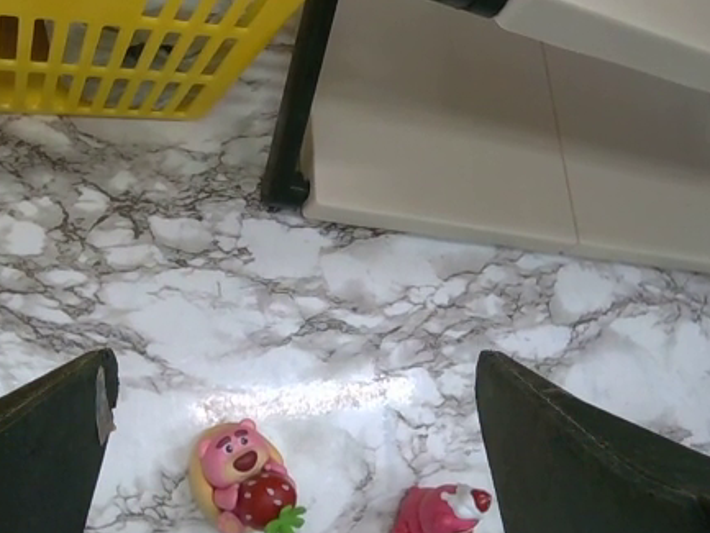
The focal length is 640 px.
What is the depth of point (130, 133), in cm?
40.9
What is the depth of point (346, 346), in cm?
43.0
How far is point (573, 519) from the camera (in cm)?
9.2
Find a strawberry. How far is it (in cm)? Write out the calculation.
Pixel: (268, 499)
Endpoints: (242, 482), (298, 526)
Apparent size = sqrt((298 - 242)^2 + (526 - 482)^2) = 71 px
Real size ≈ 3.7 cm
Distance = focal length * real size / apparent size = 640 * 3.7 / 71 = 33.4 cm
